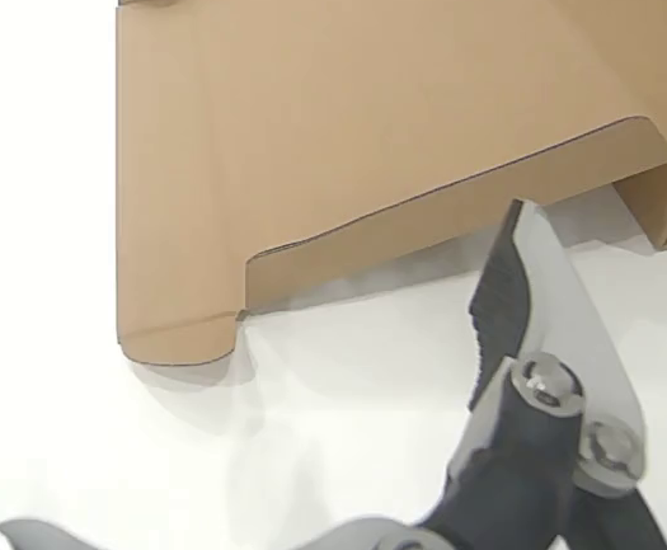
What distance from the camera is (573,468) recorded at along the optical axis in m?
0.09

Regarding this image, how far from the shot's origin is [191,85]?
1.300 feet

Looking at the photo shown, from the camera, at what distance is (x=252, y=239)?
32.2 centimetres

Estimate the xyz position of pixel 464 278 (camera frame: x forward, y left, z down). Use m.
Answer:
(0.329, -0.064, 0.001)

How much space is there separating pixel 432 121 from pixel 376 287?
90 millimetres

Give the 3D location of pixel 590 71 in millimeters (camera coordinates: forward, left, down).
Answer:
(312, -124, -99)

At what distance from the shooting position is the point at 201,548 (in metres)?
0.26

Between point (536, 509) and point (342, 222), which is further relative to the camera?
point (342, 222)

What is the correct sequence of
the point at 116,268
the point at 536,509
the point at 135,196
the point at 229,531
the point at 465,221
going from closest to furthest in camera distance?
the point at 536,509 < the point at 229,531 < the point at 465,221 < the point at 116,268 < the point at 135,196

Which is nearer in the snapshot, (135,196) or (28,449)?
(28,449)

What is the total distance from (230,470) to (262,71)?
0.24 meters

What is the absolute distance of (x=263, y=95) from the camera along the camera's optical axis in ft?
1.22

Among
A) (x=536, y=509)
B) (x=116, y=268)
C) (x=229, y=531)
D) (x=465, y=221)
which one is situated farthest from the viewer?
(x=116, y=268)

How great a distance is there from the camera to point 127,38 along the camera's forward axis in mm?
432

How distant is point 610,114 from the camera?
0.973 feet

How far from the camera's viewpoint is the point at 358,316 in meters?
0.32

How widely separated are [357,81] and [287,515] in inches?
8.97

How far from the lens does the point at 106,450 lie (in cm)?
28.1

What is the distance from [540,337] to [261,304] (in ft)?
0.69

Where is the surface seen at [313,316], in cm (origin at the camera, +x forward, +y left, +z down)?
(31.8, 1.1, 2.1)

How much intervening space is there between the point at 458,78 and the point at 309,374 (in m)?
0.17

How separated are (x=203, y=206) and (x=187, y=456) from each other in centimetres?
13.4
